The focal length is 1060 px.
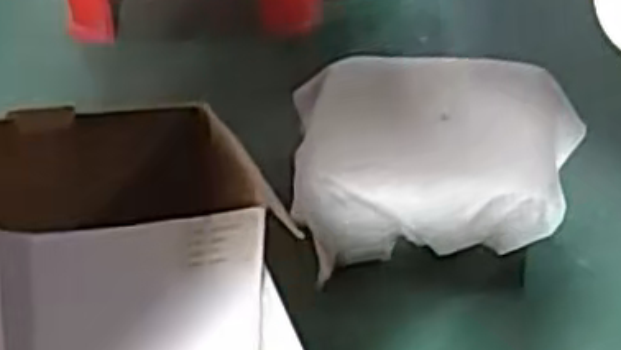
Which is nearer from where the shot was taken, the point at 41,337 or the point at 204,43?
the point at 41,337

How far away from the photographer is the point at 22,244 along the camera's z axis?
0.46 m

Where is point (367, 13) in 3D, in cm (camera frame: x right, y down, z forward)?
(8.7, -24.3, 163.3)

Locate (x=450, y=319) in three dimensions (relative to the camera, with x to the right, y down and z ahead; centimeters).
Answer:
(15.4, 15.8, 114.9)

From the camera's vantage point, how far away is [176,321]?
50.3cm

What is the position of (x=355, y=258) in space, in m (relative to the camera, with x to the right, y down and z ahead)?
(0.051, 0.094, 1.190)

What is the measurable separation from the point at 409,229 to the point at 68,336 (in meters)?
0.68

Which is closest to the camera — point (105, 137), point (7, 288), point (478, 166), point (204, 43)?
point (7, 288)

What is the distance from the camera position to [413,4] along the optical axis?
1.62m

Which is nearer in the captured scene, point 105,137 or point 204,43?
point 105,137

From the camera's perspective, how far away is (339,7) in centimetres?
163.8

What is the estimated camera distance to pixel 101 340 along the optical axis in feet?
1.62

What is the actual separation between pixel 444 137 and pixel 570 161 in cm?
16.2

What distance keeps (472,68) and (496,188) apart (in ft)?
0.50

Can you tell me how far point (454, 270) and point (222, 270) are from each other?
709 millimetres

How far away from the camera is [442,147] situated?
1.13 m

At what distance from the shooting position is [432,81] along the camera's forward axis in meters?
1.15

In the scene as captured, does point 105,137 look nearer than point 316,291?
Yes

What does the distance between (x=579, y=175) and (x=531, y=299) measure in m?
0.15

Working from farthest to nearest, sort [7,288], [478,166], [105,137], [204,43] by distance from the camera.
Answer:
[204,43], [478,166], [105,137], [7,288]

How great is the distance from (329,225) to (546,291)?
0.833 ft

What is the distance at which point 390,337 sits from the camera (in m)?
1.14

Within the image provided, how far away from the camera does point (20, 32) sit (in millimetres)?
1605
